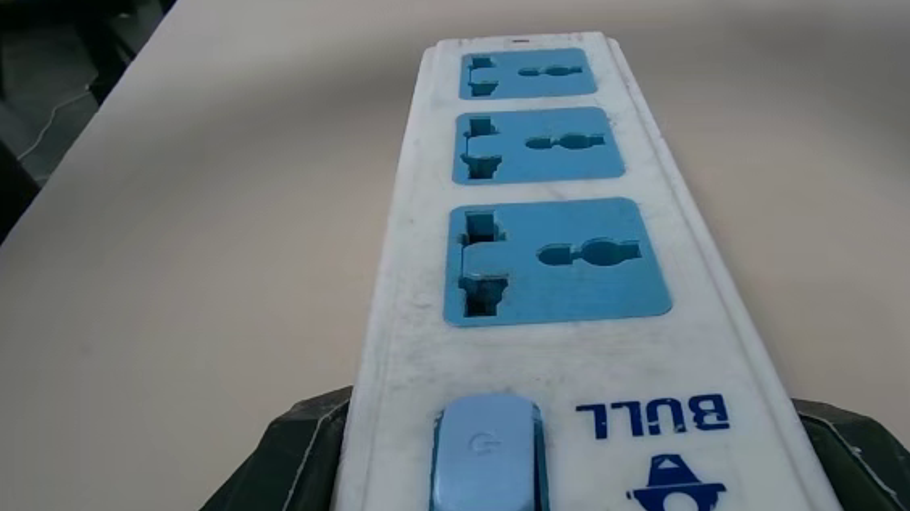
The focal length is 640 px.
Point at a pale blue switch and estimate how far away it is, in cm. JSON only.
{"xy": [486, 432], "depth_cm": 6.9}
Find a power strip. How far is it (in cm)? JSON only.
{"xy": [586, 494], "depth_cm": 6.7}
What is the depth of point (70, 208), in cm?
20.8
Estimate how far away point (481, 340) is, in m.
0.084
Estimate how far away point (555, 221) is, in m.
0.106
